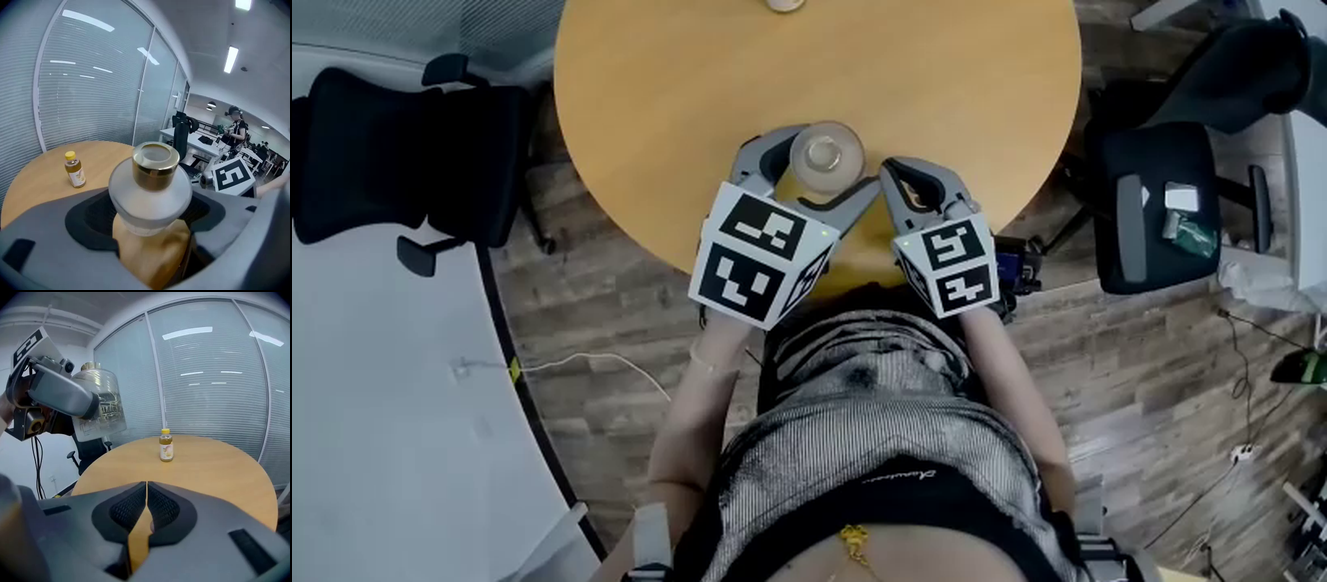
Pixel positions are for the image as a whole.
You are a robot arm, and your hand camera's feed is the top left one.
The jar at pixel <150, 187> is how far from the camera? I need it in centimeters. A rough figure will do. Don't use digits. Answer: Five centimetres.
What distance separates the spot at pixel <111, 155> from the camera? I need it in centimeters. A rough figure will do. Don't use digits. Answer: Sixty centimetres.
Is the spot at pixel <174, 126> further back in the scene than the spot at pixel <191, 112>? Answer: No.
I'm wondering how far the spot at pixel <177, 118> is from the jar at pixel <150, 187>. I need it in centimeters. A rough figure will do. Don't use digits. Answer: Two hundred forty centimetres.
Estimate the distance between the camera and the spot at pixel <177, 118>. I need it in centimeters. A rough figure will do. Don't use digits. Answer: Two hundred sixteen centimetres.
